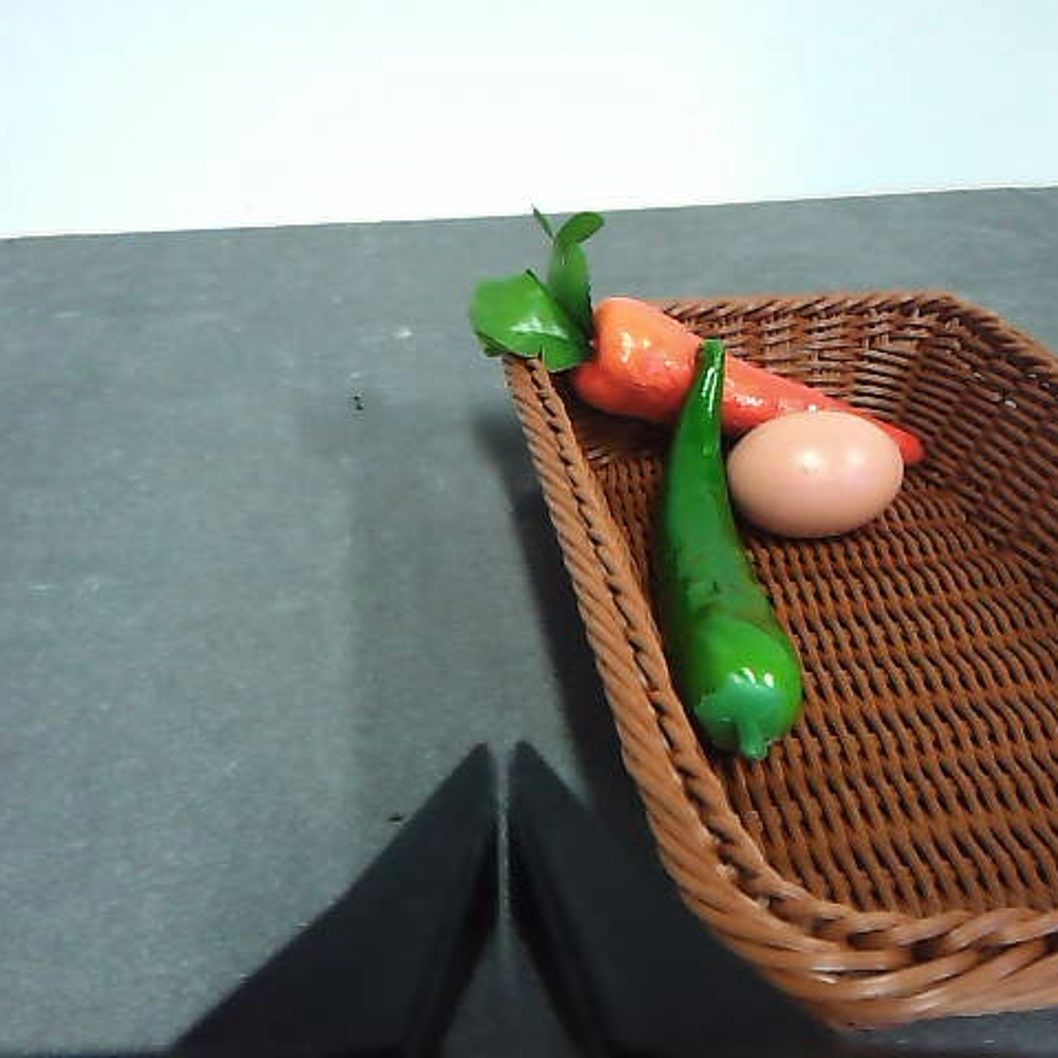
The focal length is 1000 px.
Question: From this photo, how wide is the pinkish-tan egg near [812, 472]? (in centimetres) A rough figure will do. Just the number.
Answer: 6

